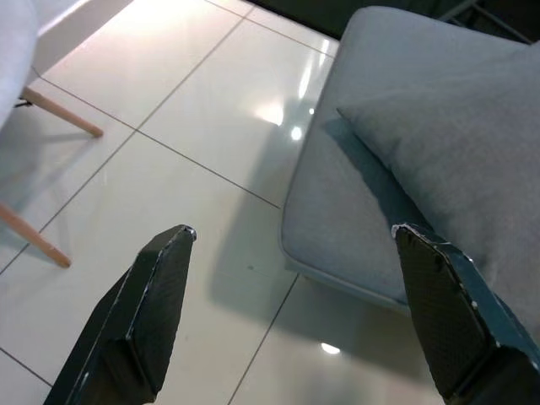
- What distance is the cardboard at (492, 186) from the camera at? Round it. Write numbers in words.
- can't see any cardboard
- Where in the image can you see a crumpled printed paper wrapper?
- can't see any crumpled printed paper wrapper
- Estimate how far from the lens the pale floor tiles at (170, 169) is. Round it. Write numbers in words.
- ninety-three centimetres
